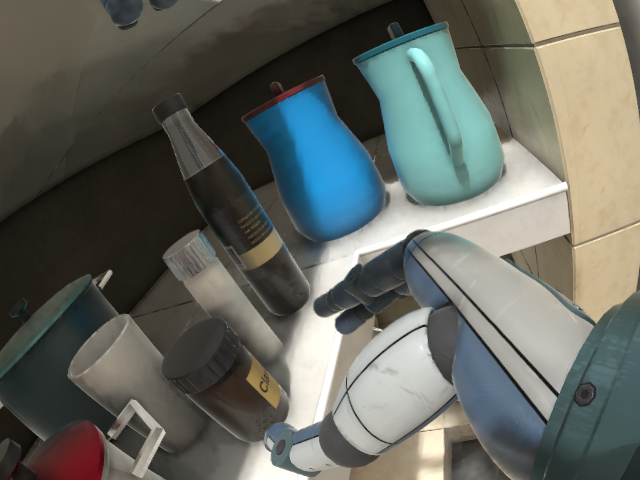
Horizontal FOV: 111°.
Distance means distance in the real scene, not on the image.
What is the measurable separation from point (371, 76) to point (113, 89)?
28.6 cm

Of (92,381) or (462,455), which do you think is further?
(462,455)

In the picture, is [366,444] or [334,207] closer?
[366,444]

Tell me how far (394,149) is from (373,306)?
8.91 inches

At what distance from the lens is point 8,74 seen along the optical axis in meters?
0.122

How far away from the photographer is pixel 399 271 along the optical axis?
0.446 ft

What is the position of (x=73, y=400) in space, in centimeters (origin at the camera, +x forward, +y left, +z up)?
(23.5, 24.4, -15.9)

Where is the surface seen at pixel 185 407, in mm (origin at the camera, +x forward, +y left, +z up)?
(221, 106, -131)

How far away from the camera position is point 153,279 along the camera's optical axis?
2.152ft

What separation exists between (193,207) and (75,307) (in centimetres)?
59.5

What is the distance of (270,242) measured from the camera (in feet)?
0.959

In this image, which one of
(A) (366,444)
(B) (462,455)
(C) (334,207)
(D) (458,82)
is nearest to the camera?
(A) (366,444)

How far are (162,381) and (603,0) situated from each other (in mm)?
494

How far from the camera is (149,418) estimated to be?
0.513 ft

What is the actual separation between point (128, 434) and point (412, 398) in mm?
329

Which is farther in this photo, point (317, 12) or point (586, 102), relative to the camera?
point (317, 12)

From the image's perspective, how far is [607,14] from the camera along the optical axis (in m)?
0.165

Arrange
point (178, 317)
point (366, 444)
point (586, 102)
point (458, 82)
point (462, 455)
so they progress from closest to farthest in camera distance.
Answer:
point (366, 444) < point (586, 102) < point (458, 82) < point (178, 317) < point (462, 455)

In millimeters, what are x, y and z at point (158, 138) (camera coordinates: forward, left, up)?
(775, 428, 269)

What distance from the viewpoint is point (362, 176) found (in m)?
0.385

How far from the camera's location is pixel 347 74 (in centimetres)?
72.4

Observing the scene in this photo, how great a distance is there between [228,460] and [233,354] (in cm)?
9.0

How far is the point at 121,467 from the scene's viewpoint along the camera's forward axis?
0.129 meters
